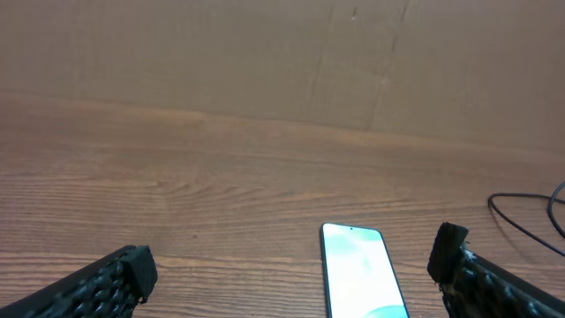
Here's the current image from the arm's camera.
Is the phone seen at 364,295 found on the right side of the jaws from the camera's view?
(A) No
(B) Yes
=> B
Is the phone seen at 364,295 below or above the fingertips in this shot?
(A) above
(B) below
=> B
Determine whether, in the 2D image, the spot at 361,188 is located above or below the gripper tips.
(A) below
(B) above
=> B
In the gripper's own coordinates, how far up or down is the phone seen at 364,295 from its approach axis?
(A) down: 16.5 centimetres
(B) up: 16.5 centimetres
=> A
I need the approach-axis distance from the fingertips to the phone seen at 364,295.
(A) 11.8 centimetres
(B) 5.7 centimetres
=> A
